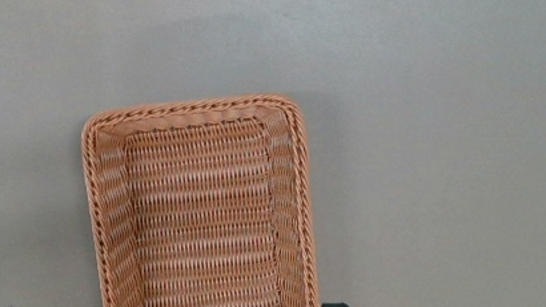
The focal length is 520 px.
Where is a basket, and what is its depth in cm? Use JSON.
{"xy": [199, 198], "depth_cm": 62.6}
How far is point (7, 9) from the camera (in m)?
0.612
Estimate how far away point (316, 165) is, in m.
0.618
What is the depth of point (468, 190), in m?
0.614
